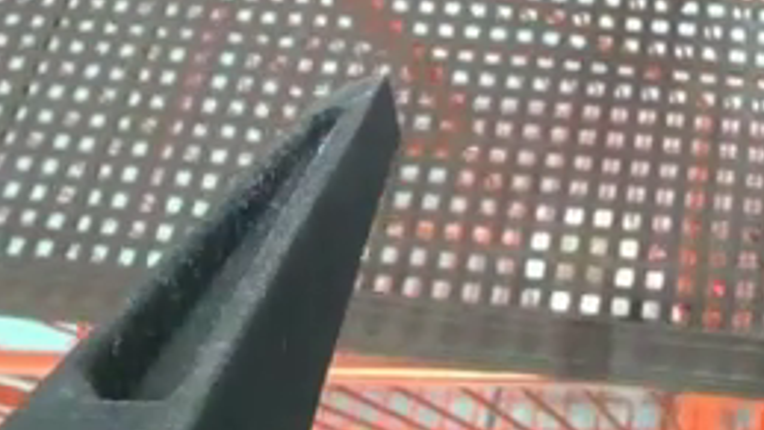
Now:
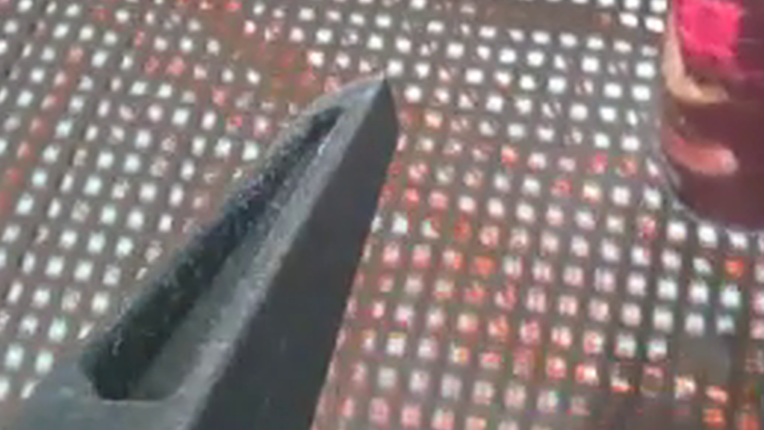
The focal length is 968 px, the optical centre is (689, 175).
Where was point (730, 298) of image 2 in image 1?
out of view
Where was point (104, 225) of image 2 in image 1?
out of view
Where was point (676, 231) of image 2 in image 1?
out of view
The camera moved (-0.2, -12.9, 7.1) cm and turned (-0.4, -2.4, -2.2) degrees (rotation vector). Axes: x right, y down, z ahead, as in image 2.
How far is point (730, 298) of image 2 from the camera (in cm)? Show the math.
Same point in image 1: out of view, so can't triangulate
Depth ≈ 33.0 cm
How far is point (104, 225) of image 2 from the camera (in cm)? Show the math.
Same point in image 1: out of view, so can't triangulate
Depth ≈ 34.5 cm
